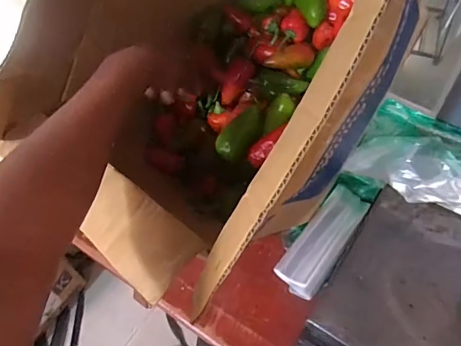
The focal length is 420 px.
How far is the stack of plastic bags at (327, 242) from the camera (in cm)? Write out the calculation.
Edges: (357, 196), (289, 291)
Physical size ≈ 17.8 cm
Size in pixels = √((357 − 289)² + (291 − 196)²) = 117 px
Depth = focal length × physical size / size in pixels = 420 × 17.8 / 117 = 63.9 cm
